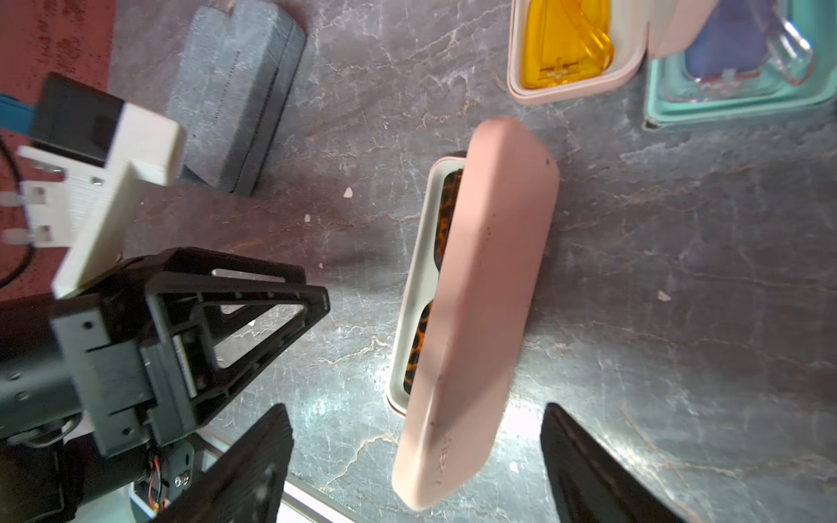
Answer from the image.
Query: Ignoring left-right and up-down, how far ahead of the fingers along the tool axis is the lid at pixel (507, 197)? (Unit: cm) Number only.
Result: 6.0
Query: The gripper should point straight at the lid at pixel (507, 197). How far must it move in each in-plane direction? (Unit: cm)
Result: 3.9 right, 5.3 up
